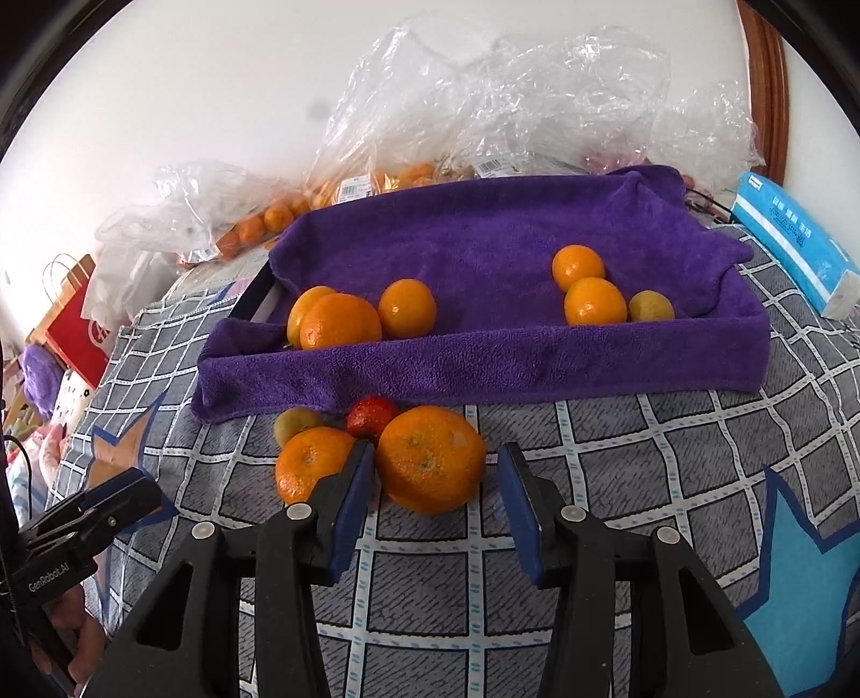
Question: Scanning the image from left to right, is the large orange at pixel (431,454) passed before the yellowish fruit at pixel (649,306)?
A. no
B. yes
Answer: B

Question: If the yellowish fruit at pixel (649,306) slid sideways at a constant speed, which way, right or left, would get it out of the photo sooner?
A. right
B. left
Answer: A

Question: If this photo were flipped upside down, would the large orange at pixel (431,454) appear above the yellowish fruit at pixel (649,306)?
A. yes
B. no
Answer: A

